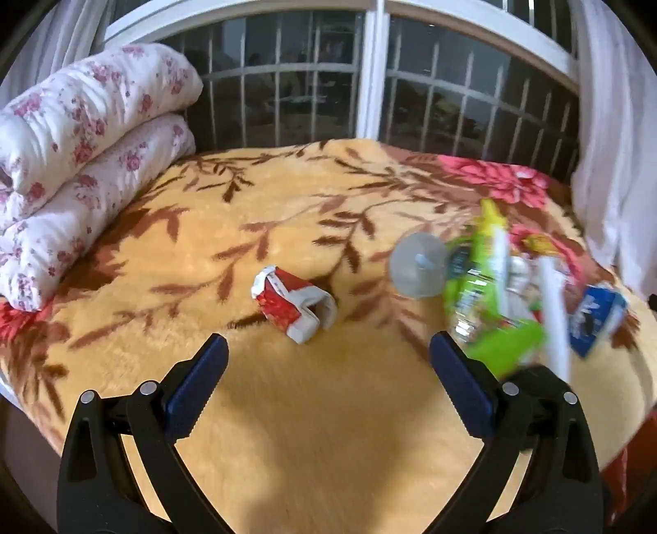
**From this vantage point, how far off is the spot at pixel (x=356, y=274)? Roughly is fine.**
10 inches.

**From this vantage point, how far off is the spot at pixel (x=153, y=235)? Roughly is fine.**
11 inches.

**From this vantage point, how far off is the spot at pixel (x=116, y=210)? Roughly is fine.**
12 inches.

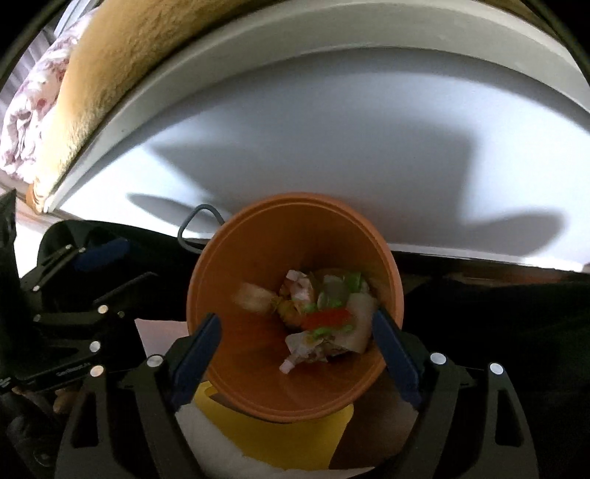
**From this vantage point, how far off is the spot at pixel (x=281, y=272)? Roughly is fine.**
16 inches.

**From this vantage point, how far off is the spot at pixel (x=386, y=77)? Roughly is fine.**
3 inches.

**From this vantage point, how far off is the spot at pixel (x=396, y=308)? Roughly is fine.**
7 inches.

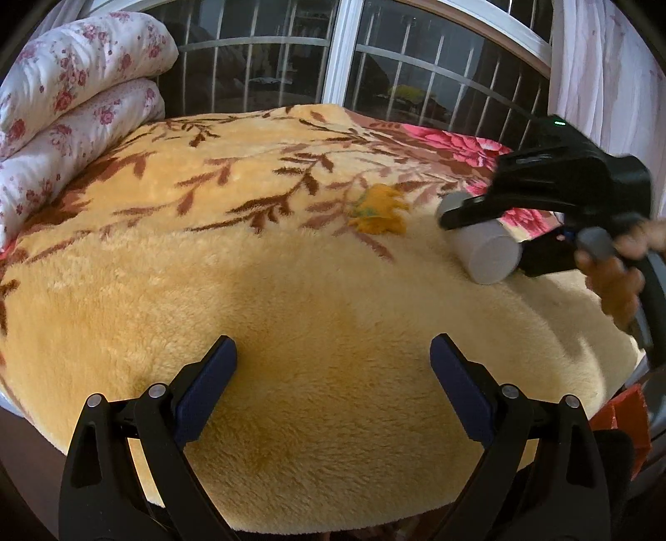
**From this vantage point, how far off is the spot at pixel (x=387, y=325)? Roughly is fine.**
5 inches.

**From this vantage point, how far off is the spot at pixel (x=503, y=170)? Roughly is fine.**
5 inches.

**From this vantage point, how far off is the spot at pixel (x=336, y=209)? Roughly is fine.**
10 inches.

